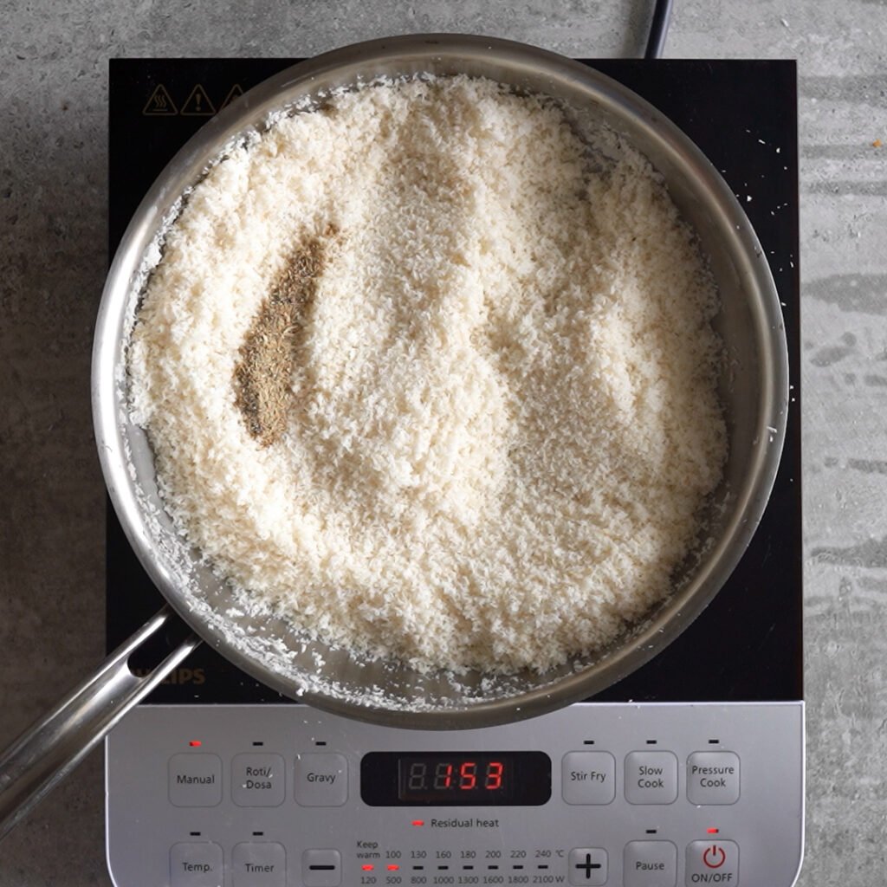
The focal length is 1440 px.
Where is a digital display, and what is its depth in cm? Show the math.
Position in the image: (456, 778)
Endpoints: (360, 778), (550, 778)
Apparent size = 550 − 360 = 190 px
True size ≈ 7.7 cm
Distance = focal length × true size ÷ apparent size = 1440 × 7.7 ÷ 190 = 58.4 cm
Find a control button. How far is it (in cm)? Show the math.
Position in the image: (712, 777)
Endpoints: (690, 803), (734, 754)
Apparent size = √((734 − 690)² + (803 − 754)²) = 66 px
True size ≈ 2.7 cm
Distance = focal length × true size ÷ apparent size = 1440 × 2.7 ÷ 66 = 58.9 cm
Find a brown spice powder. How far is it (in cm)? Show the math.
Position in the image: (278, 344)
Endpoints: (251, 435), (327, 227)
Apparent size = √((327 − 251)² + (435 − 227)²) = 221 px
True size ≈ 8.5 cm
Distance = focal length × true size ÷ apparent size = 1440 × 8.5 ÷ 221 = 55.4 cm
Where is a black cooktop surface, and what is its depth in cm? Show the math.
Position in the image: (767, 197)
Endpoints: (113, 139), (799, 489)
Apparent size = √((799 − 113)² + (489 − 139)²) = 770 px
True size ≈ 31.2 cm
Distance = focal length × true size ÷ apparent size = 1440 × 31.2 ÷ 770 = 58.3 cm
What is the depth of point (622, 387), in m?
0.546
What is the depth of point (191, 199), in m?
0.543
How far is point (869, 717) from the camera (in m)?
0.636
